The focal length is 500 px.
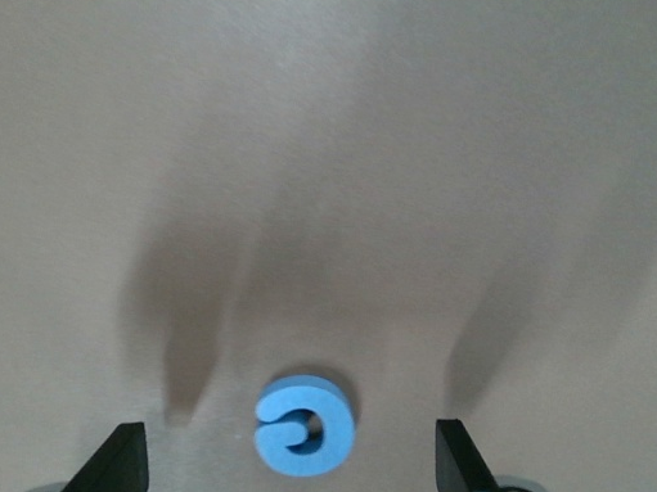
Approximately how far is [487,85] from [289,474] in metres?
0.141

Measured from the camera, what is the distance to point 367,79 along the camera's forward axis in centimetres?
14.7

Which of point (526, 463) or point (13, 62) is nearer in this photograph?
point (13, 62)

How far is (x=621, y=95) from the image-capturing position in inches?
5.82

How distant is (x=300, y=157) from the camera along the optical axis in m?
0.150

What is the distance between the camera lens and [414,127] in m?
0.149

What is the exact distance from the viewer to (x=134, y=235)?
0.154m

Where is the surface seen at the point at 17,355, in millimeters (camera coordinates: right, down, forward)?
(-102, 36, 161)

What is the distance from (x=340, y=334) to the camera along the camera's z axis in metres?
0.160

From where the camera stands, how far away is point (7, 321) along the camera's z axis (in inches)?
6.25

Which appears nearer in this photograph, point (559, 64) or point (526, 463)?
point (559, 64)

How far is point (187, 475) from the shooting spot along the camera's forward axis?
0.553 ft

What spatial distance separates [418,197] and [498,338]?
0.174 feet

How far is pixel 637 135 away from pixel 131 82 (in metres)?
0.152

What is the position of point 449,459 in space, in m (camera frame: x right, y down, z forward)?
(0.032, 0.056, 0.130)

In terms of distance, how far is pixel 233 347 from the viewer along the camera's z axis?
6.33 inches

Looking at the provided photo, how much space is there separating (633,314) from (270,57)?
0.456ft

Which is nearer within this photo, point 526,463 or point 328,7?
point 328,7

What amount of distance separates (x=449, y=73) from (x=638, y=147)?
62 mm

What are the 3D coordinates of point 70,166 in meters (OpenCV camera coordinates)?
(-0.079, -0.024, 0.151)

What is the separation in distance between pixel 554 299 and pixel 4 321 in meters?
0.177
